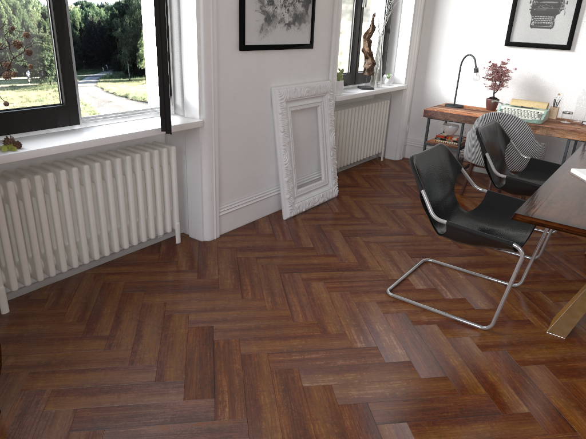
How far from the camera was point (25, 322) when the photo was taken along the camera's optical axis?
2719 mm

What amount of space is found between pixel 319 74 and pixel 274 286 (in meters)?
2.13

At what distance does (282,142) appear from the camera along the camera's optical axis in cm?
405

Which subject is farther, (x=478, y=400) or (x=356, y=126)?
(x=356, y=126)

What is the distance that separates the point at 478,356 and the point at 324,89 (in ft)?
8.85

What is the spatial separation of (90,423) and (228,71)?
2407 millimetres

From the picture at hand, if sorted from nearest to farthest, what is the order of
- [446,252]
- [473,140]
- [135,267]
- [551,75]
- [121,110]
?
[135,267]
[446,252]
[473,140]
[551,75]
[121,110]

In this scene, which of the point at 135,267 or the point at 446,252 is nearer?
the point at 135,267

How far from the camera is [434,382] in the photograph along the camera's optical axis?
94.8 inches

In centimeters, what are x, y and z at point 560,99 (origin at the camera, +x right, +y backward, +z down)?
(264, -501, -130)

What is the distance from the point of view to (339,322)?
9.35 ft

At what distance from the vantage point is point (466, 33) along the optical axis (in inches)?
219

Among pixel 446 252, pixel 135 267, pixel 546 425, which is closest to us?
pixel 546 425

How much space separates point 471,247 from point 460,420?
194 centimetres

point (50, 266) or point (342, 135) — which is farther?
point (342, 135)

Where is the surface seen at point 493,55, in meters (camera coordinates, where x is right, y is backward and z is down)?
(2.16, -5.47, -1.89)

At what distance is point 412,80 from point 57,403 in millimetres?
5127

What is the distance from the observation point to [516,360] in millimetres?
2595

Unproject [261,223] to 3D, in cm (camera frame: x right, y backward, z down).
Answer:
(-26, -416, -6)

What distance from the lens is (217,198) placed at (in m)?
3.73

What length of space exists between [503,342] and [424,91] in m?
4.01

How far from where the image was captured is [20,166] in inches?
115

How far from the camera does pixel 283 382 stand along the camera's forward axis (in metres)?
2.36
